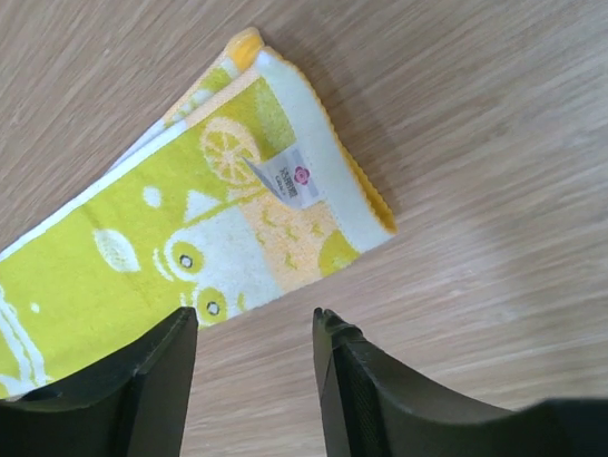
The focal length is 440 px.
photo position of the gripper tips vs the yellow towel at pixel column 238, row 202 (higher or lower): Lower
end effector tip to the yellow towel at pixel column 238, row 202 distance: 4.3 in
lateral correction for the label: Right
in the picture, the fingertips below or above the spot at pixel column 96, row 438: Above
